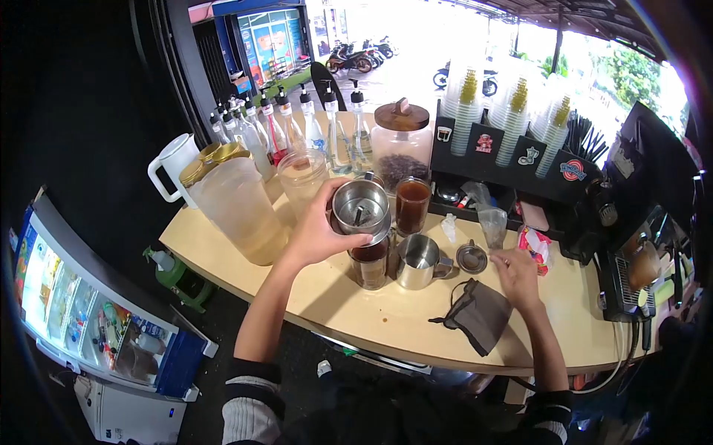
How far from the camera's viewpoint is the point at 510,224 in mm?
460

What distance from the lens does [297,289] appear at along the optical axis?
1.505ft

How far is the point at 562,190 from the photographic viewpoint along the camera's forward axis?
1.424 feet

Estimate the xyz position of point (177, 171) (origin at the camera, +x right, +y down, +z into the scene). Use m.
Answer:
(-0.596, -0.190, 0.543)

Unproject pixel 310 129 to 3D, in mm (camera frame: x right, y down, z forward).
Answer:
(-143, -283, 588)

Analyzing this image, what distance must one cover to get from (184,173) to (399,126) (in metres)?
0.587

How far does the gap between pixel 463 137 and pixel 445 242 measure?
234mm

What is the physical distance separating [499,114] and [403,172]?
27.9 centimetres

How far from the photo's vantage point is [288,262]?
0.928 ft

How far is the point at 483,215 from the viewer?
433mm

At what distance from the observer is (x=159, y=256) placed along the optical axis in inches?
41.92

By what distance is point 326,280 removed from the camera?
0.463 metres

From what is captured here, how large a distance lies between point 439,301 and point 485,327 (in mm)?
108

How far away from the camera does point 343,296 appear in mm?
438

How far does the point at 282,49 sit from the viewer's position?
19.574 ft

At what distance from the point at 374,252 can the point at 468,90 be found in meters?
0.355

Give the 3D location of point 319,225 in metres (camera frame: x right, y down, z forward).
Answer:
(-0.053, -0.006, 0.286)

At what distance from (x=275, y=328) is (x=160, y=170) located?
661 mm
